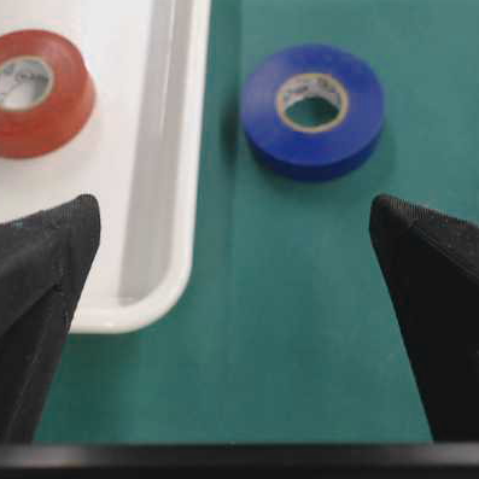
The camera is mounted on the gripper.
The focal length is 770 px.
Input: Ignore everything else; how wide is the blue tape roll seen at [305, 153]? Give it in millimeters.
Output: approx. 73 millimeters
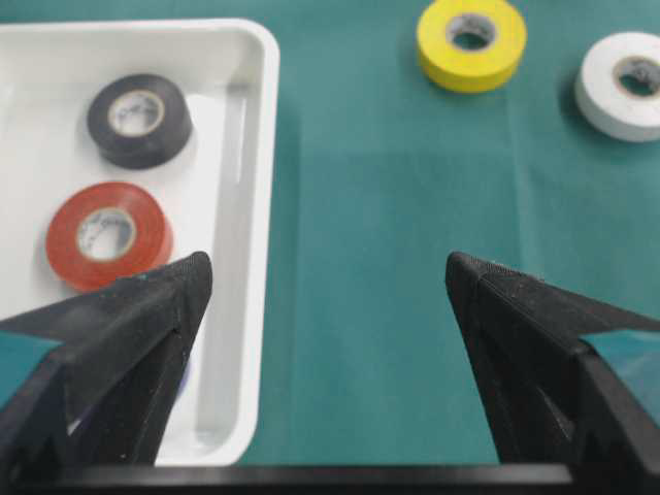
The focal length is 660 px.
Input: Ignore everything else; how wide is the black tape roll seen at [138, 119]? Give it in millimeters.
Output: approx. 65 millimeters
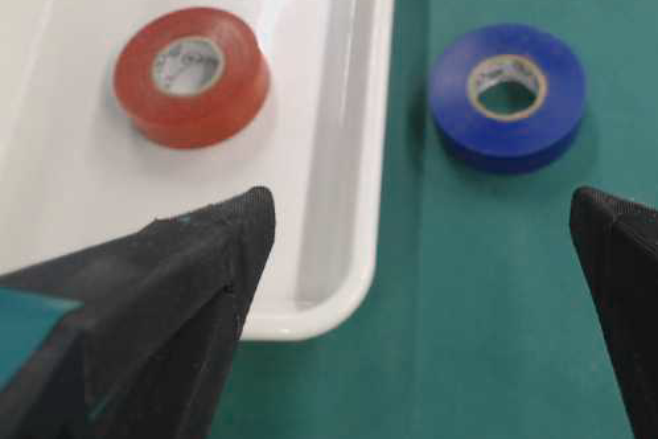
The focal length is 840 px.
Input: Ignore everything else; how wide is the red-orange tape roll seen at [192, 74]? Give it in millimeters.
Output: approx. 71 millimeters
